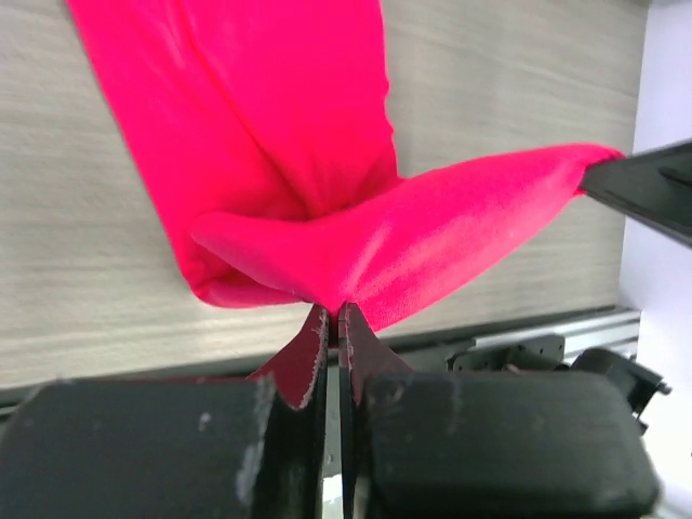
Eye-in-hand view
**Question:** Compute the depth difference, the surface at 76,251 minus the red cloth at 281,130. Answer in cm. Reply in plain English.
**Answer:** Depth difference is -4.5 cm.

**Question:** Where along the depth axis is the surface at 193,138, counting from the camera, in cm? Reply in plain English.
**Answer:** Close to 29.1 cm.

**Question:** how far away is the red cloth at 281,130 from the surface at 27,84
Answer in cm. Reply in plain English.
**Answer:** That's roughly 15.6 cm.

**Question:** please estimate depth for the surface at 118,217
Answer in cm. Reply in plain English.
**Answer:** I'd say 28.1 cm.

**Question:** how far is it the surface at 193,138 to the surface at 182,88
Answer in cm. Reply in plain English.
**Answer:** Approximately 3.4 cm.

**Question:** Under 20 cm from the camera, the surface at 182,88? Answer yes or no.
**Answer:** no

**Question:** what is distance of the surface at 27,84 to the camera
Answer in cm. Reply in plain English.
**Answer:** I'd estimate 25.0 cm.

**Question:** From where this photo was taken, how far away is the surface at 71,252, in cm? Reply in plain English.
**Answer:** Roughly 27.0 cm from the viewpoint.

